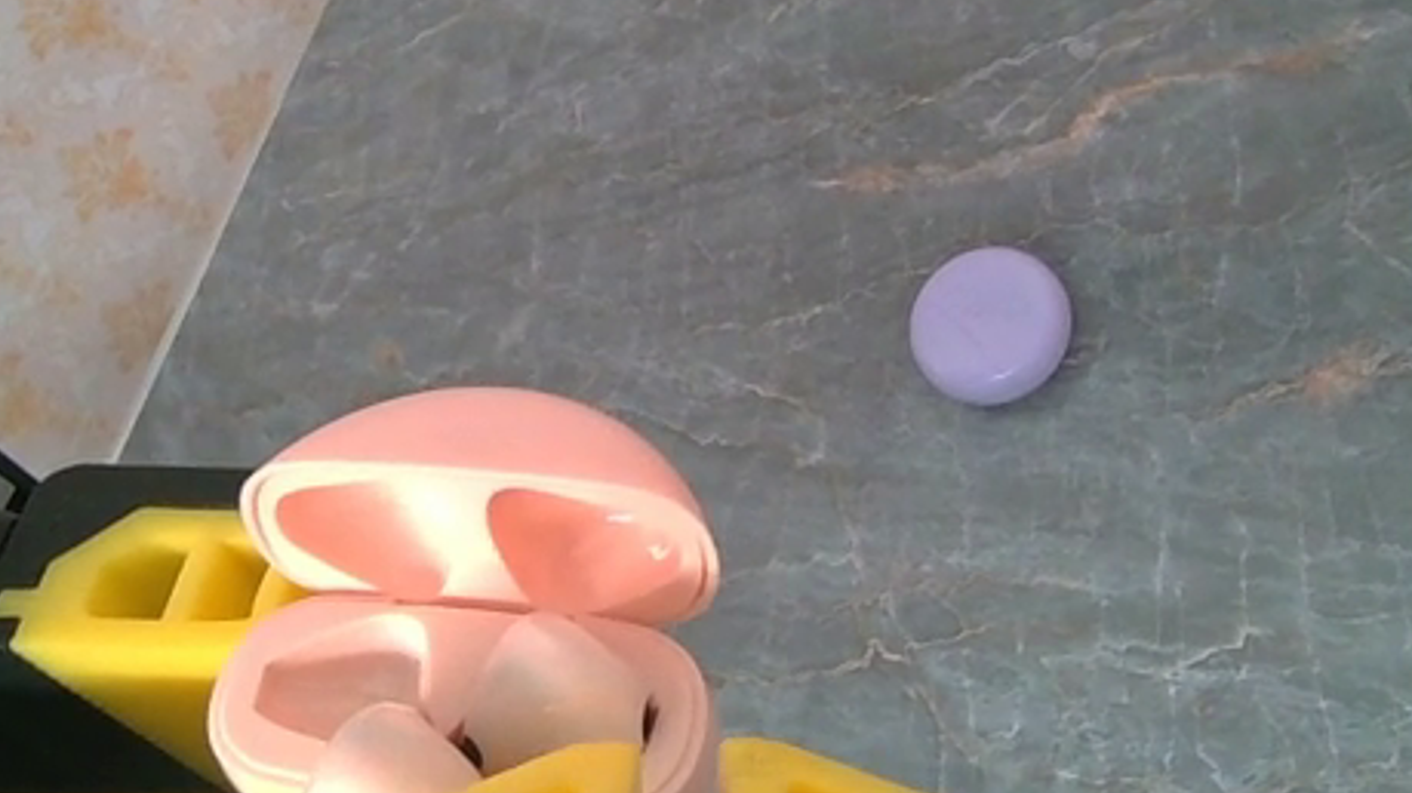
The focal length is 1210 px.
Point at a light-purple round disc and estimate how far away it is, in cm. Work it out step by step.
Position in the image: (992, 324)
Edge pixels: (935, 382), (1048, 269)
Size in the image = √((1048 - 935)² + (382 - 269)²) = 160 px
Actual size ≈ 4.8 cm
Distance = focal length × actual size / size in the image = 1210 × 4.8 / 160 = 36.3 cm
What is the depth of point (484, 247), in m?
0.530
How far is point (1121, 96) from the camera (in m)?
0.384
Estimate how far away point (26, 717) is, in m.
0.140
